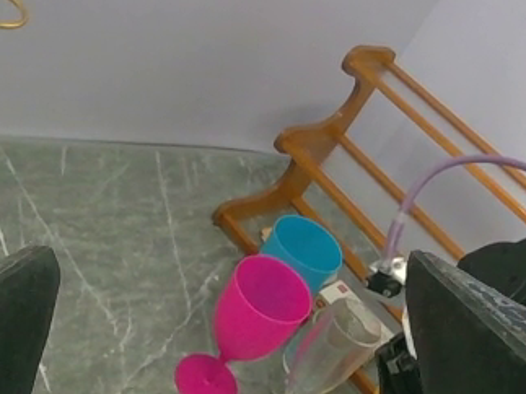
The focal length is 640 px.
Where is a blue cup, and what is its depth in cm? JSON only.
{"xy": [298, 240], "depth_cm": 73.2}
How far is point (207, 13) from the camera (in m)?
0.881
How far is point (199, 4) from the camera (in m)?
0.864
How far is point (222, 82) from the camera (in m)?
0.989
